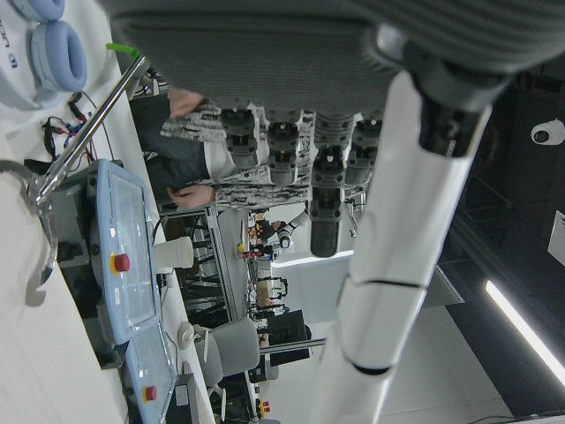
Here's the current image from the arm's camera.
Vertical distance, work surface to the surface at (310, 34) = 30.8 cm
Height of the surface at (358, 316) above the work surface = 31.3 cm
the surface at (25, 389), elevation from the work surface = 0.0 cm
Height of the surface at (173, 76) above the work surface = 27.8 cm
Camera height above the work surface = 30.1 cm
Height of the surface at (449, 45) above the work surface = 32.7 cm
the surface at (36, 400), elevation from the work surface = 0.0 cm
